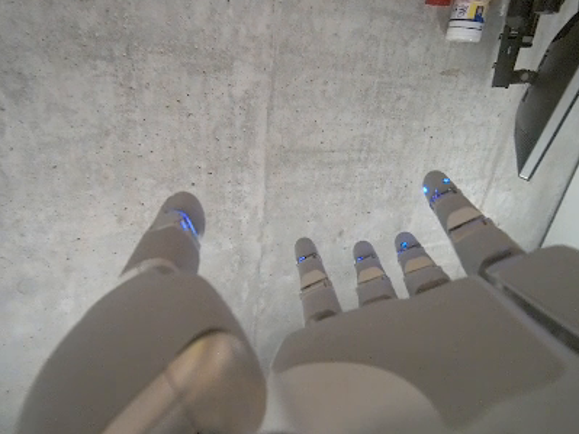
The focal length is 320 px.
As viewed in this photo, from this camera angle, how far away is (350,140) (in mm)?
1095

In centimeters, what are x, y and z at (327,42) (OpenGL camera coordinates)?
(10.9, 46.2, -93.1)

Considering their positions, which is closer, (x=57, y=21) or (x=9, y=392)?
(x=57, y=21)

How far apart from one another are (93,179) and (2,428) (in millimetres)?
783

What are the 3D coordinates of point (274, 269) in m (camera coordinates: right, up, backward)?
(-0.053, -0.176, -1.176)

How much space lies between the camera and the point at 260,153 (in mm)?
976

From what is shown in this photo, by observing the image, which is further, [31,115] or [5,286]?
[5,286]

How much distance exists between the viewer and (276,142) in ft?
3.227

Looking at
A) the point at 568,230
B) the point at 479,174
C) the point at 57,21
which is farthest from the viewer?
the point at 568,230

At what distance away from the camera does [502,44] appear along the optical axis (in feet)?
2.591

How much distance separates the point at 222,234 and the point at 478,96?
1115 mm

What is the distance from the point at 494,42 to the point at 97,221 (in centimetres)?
145.8

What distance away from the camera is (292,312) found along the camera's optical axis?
4.286ft

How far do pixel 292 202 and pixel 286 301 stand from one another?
391 millimetres

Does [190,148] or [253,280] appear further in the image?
[253,280]

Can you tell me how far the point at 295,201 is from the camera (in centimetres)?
109.6

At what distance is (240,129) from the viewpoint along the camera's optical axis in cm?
92.1

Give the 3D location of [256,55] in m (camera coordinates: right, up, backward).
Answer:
(-0.089, 0.396, -0.862)

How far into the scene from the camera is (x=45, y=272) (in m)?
0.848

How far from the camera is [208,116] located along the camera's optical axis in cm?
87.0

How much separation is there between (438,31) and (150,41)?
91.1 cm

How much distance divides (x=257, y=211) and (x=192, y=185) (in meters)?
0.225

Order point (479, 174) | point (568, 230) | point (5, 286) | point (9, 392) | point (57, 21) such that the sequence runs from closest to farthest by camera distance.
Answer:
point (57, 21) → point (5, 286) → point (9, 392) → point (479, 174) → point (568, 230)
